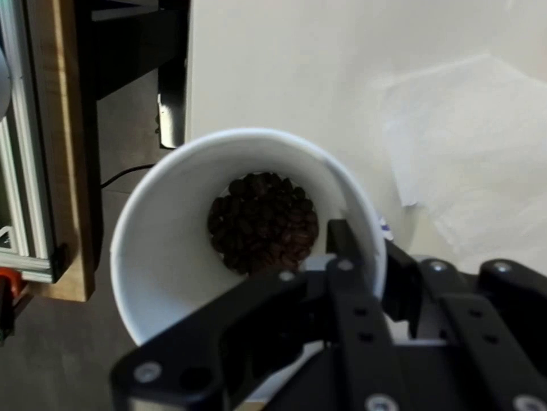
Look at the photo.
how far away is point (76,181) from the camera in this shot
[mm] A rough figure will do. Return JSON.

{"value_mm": 481}

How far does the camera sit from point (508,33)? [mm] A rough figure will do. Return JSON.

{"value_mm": 305}

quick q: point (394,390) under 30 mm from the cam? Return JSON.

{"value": false}

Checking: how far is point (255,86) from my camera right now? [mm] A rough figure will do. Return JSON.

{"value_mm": 326}

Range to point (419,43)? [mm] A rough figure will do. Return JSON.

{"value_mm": 309}

